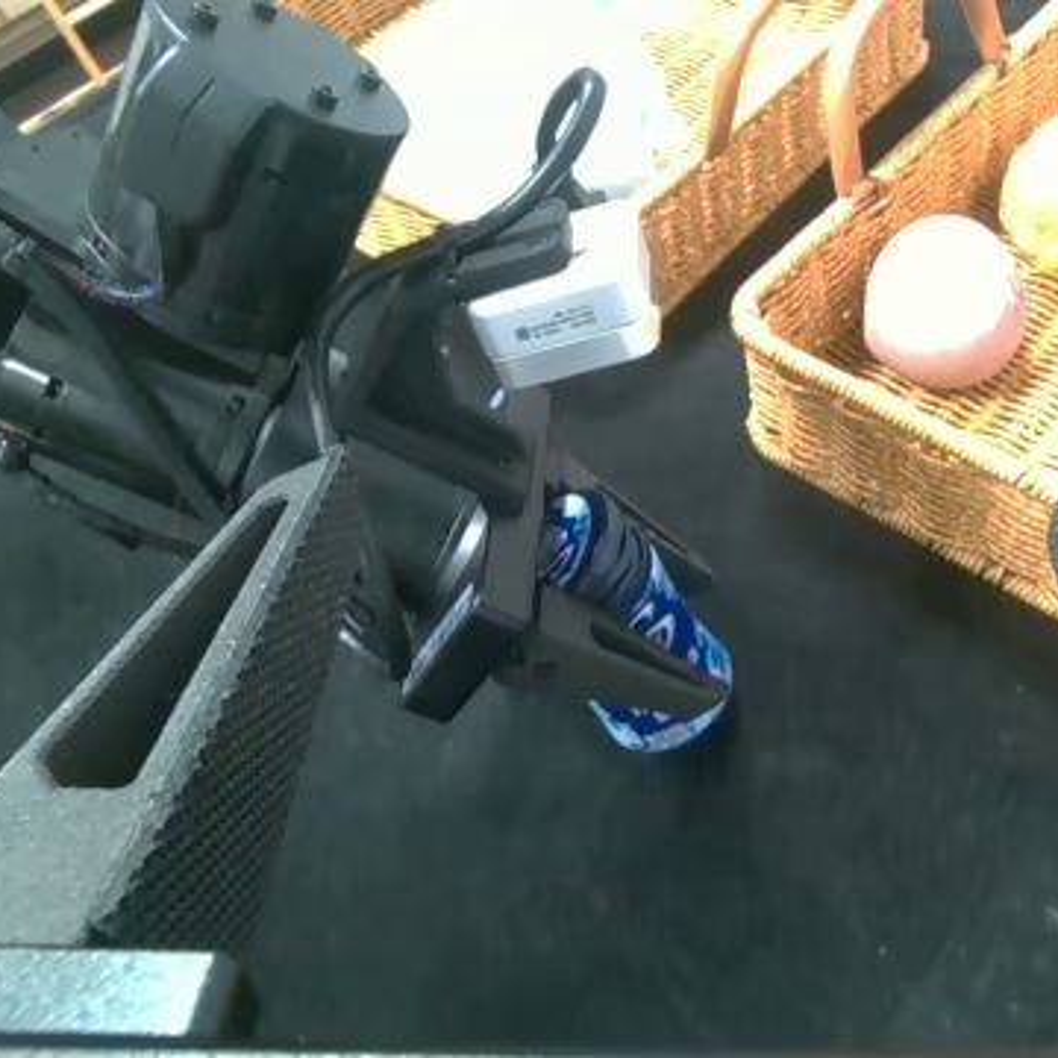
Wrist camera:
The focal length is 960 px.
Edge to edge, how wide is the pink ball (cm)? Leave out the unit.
6.0
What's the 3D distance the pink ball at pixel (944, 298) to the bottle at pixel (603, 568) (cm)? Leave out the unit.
18.9
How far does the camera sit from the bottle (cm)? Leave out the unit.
28.5
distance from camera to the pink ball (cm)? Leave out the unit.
37.4
